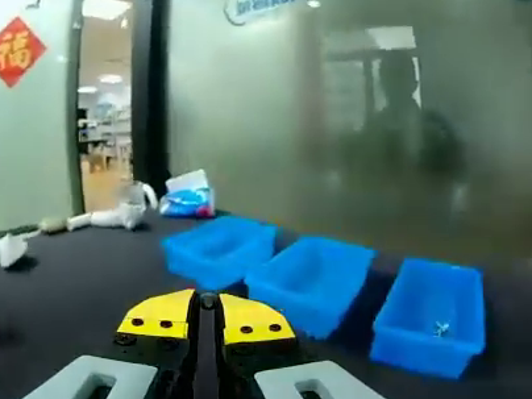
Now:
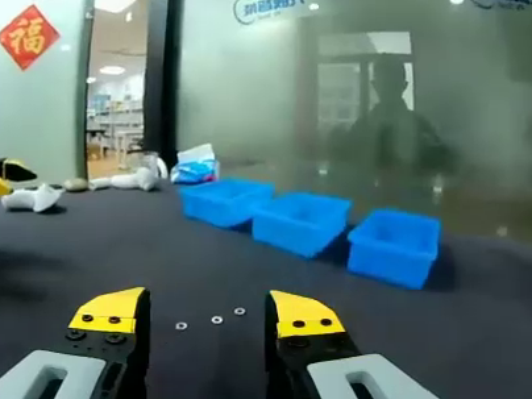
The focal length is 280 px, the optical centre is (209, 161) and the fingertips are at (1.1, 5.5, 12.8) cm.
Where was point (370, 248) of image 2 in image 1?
[400, 339]
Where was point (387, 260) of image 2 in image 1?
[421, 352]
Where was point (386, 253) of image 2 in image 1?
[420, 345]
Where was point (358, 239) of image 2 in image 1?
[385, 329]
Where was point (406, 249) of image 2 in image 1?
[445, 339]
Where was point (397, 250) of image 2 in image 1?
[433, 342]
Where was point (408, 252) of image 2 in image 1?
[448, 343]
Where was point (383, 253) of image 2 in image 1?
[416, 345]
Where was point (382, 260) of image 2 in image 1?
[414, 352]
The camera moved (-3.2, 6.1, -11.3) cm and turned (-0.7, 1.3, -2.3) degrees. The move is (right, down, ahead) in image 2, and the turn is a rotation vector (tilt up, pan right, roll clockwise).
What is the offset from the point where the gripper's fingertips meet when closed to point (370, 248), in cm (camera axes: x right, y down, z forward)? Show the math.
In image 1: (400, 339)
Lens distortion: too large to triangulate
Depth by eye ≈ 28.9 cm
Right of the camera ≈ 19.6 cm
Down from the camera ≈ 10.7 cm
From the fingertips = (right, down, depth) - fingertips = (19.6, 10.7, 28.9) - (1.1, 5.5, 12.8) = (18.5, 5.2, 16.1) cm
Between the fingers? no
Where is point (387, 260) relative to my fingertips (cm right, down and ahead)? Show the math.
In image 1: (421, 352)
Lens distortion: too large to triangulate
Depth by eye ≈ 27.3 cm
Right of the camera ≈ 21.5 cm
Down from the camera ≈ 12.0 cm
From the fingertips = (right, down, depth) - fingertips = (21.5, 12.0, 27.3) - (1.1, 5.5, 12.8) = (20.4, 6.5, 14.5) cm
Between the fingers? no
